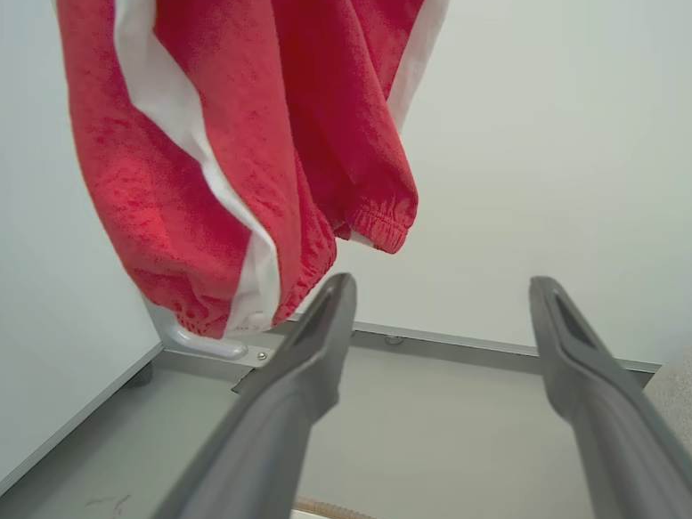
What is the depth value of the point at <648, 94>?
Around 48.1 cm
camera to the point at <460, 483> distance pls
Around 60.4 cm
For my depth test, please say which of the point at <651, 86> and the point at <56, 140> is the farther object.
The point at <56, 140>
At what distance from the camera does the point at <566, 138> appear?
Around 54.3 cm
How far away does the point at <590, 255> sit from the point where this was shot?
Around 60.3 cm
